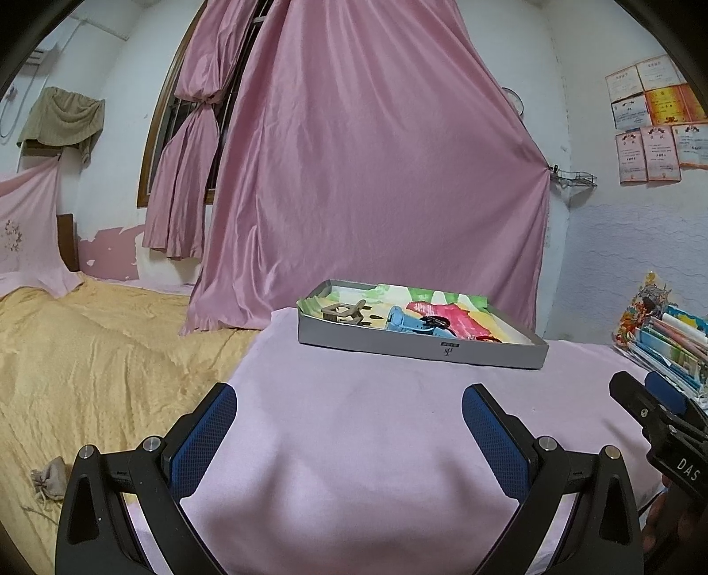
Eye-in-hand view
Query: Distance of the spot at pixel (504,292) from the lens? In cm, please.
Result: 114.4 cm.
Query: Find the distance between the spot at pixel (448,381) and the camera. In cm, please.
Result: 27.2 cm.
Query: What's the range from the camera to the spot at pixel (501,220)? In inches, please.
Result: 42.5 in.
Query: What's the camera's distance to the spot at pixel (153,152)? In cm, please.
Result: 114.9 cm.
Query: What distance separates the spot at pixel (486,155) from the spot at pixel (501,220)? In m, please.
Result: 0.320 m.
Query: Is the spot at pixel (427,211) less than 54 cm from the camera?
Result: No.
